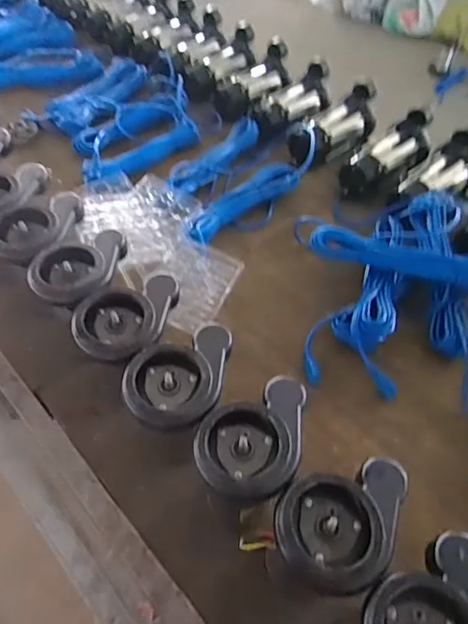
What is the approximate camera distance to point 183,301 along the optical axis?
0.908m

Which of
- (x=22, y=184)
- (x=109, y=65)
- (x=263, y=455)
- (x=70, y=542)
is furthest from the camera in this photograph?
(x=109, y=65)

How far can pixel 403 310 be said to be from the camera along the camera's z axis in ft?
3.174

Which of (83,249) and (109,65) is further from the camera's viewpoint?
(109,65)

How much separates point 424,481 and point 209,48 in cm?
142.9

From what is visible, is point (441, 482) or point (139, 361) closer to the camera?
point (139, 361)

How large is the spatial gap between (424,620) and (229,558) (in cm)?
27.4

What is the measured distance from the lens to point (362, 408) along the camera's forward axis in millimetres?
828

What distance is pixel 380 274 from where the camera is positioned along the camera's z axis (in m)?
0.931

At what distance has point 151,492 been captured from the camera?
74.4 cm

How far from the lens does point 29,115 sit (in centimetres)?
130.1

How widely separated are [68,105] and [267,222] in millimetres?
665

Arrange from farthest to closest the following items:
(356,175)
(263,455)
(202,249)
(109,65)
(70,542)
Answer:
(109,65) → (356,175) → (202,249) → (70,542) → (263,455)

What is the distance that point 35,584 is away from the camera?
4.576 feet

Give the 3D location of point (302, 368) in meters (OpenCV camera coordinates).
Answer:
(0.121, 0.100, 0.865)

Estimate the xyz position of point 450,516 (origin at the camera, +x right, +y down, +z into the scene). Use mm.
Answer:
(313, 295, 721)

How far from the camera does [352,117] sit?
4.274 ft

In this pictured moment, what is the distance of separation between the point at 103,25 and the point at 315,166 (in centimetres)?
101.2

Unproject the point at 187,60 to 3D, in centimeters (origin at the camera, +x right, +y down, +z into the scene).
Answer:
(-14.3, -77.5, 146.2)

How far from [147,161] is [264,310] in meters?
0.533

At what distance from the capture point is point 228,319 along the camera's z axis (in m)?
0.913

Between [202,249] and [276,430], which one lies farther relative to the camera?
[202,249]

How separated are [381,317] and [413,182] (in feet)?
1.437
